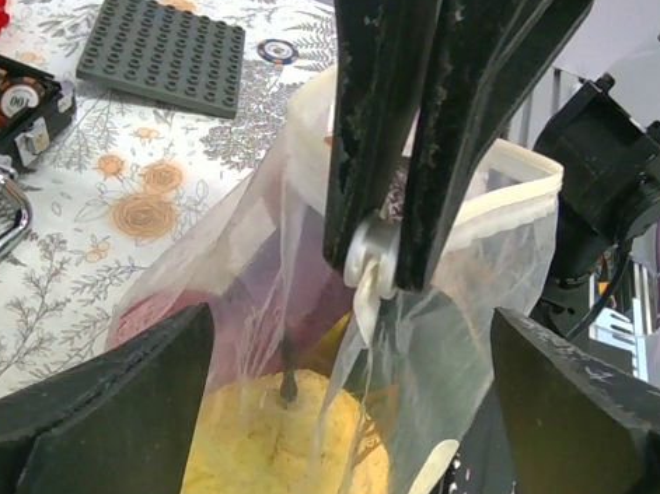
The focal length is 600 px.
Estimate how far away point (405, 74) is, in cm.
9.7
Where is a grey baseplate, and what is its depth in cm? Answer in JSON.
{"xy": [163, 53], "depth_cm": 51.6}
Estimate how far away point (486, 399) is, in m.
0.390
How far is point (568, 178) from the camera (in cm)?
38.8
